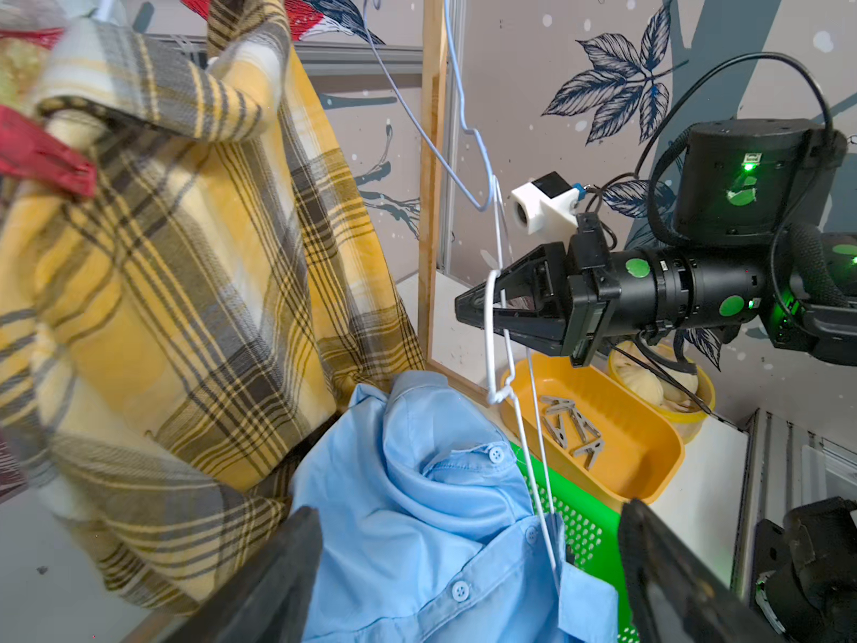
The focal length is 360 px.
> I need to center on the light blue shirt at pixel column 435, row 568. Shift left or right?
Left.
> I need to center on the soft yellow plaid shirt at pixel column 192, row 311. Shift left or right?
Left.
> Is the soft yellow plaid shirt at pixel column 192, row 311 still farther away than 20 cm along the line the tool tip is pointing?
No.
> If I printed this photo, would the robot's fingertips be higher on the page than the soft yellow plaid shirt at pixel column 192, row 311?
No.
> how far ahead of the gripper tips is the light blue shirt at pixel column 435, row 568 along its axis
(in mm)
About 103 mm.
